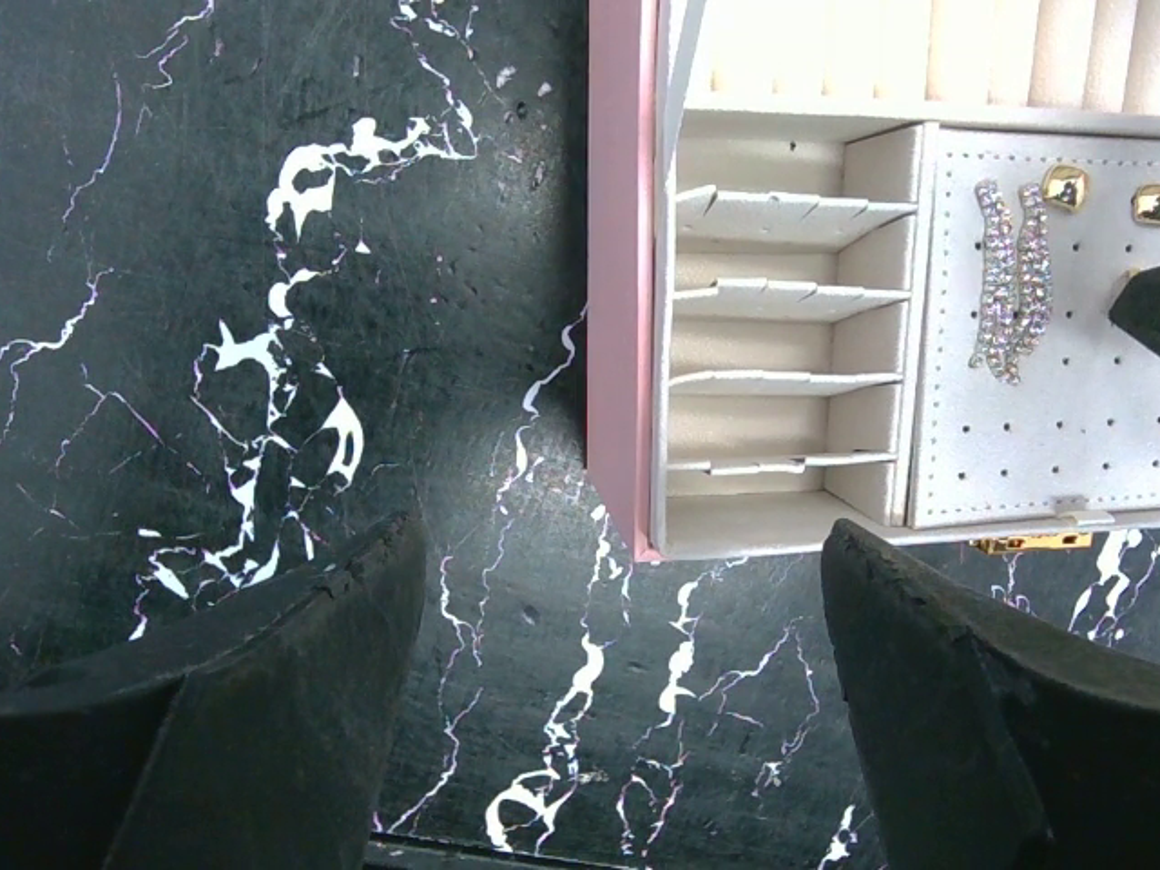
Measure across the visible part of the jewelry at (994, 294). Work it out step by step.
Actual span ≈ 4.6 cm
Opposite edges: (994, 182), (994, 376)
Span in pixels = 376 − 182 = 194 px
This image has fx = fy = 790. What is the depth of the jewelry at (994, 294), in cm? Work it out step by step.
Depth = focal length × actual span / span in pixels = 790 × 4.6 / 194 = 18.7 cm
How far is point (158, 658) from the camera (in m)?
0.08
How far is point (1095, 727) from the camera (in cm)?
6.2
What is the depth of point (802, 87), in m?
0.18
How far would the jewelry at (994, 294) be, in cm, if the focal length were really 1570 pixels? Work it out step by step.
Depth = focal length × actual span / span in pixels = 1570 × 4.6 / 194 = 37.2 cm
